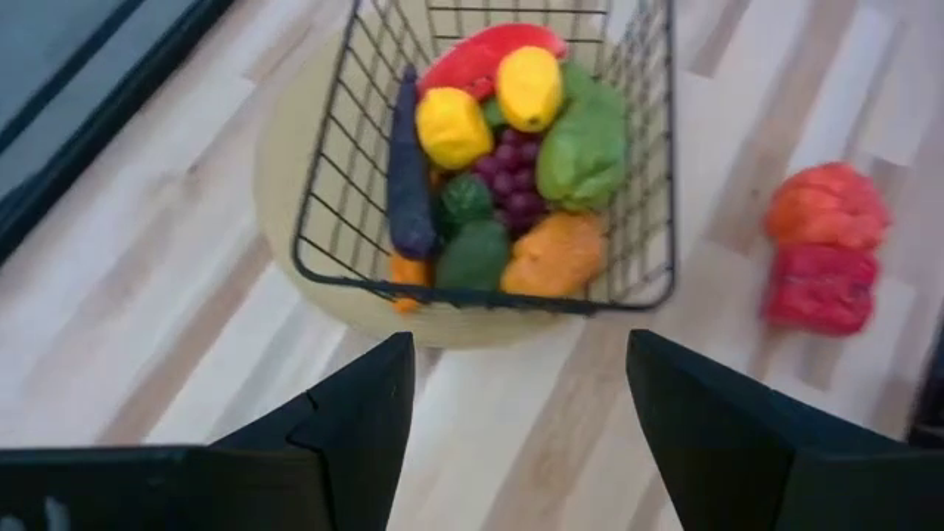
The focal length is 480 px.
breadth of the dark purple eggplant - 2.9 centimetres.
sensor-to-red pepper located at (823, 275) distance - 31.2 centimetres.
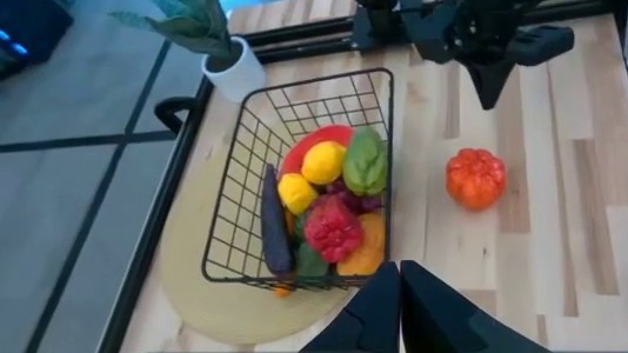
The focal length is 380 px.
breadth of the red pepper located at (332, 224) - 7.2 centimetres.
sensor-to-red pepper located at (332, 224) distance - 43.8 centimetres.
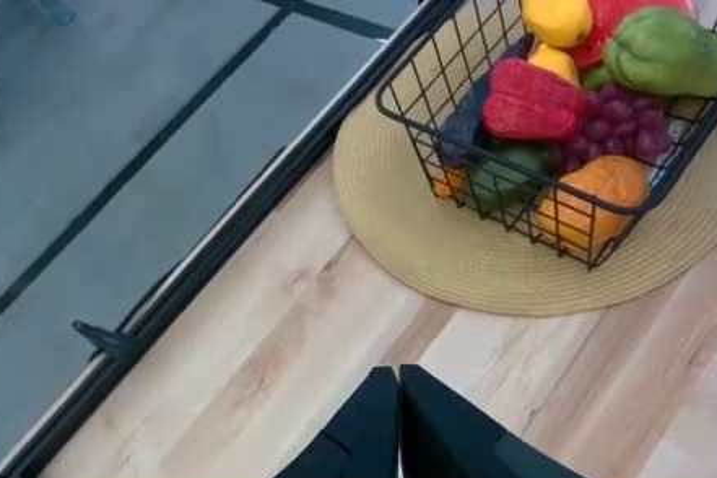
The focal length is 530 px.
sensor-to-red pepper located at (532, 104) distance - 40.7 centimetres.
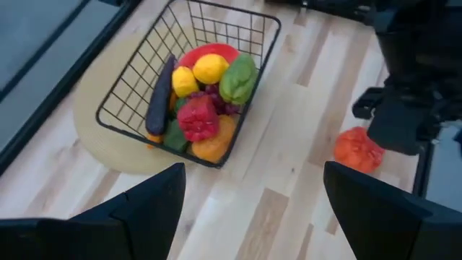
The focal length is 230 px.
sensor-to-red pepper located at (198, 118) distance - 36.4 centimetres.
